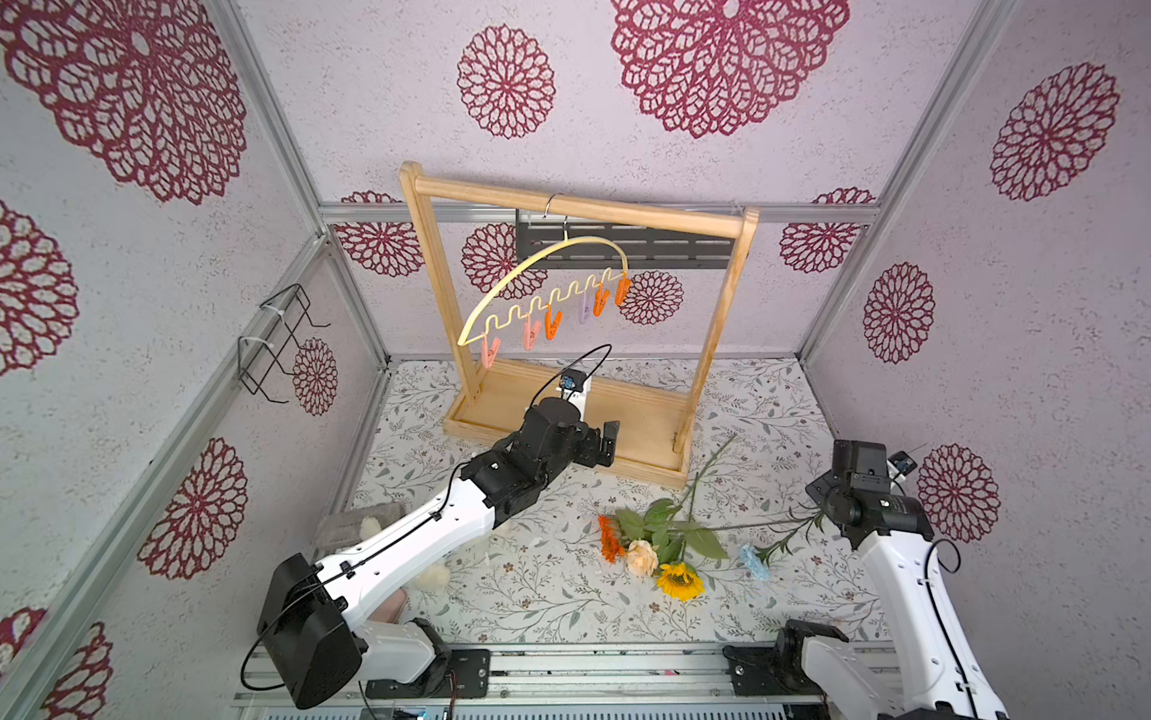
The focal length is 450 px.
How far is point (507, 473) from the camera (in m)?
0.548
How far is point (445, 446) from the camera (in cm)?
105.7
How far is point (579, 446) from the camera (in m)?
0.667
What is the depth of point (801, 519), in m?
0.794
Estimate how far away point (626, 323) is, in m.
1.215
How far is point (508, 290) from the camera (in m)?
1.123
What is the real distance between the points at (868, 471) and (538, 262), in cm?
55.3
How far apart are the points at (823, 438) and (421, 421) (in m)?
0.983
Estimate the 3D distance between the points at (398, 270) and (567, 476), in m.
0.635
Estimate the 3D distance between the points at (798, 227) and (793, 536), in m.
0.673
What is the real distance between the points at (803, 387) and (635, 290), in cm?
51.2
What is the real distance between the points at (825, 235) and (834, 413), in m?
0.454
